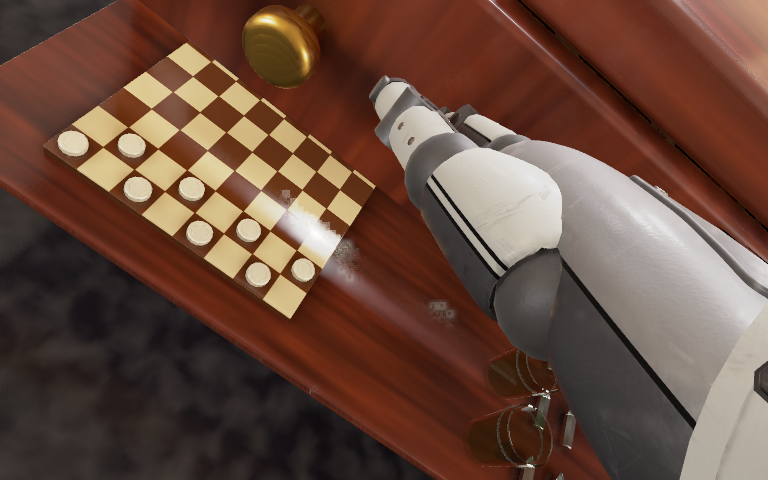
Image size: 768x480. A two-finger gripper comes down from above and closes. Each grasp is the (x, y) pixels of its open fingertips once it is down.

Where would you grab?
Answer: [[107, 141], [155, 152]]

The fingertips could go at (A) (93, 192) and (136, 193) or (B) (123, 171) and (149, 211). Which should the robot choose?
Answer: B

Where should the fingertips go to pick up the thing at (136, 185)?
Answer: [[112, 185], [161, 196]]

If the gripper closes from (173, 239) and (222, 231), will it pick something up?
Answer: Yes

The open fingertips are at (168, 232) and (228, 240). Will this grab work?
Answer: Yes

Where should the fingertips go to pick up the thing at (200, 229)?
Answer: [[177, 225], [220, 244]]

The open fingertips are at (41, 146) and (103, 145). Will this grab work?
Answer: Yes

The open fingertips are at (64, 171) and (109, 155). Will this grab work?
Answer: No

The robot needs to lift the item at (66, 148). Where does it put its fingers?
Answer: [[44, 142], [100, 148]]

